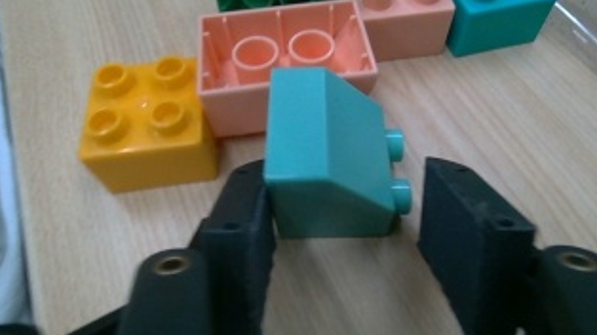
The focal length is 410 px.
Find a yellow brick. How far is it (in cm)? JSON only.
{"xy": [147, 147], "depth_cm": 10.6}
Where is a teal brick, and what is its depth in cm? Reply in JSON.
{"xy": [337, 195], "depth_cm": 8.7}
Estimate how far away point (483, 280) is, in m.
0.069
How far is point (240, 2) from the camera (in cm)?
14.7
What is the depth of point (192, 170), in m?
0.116
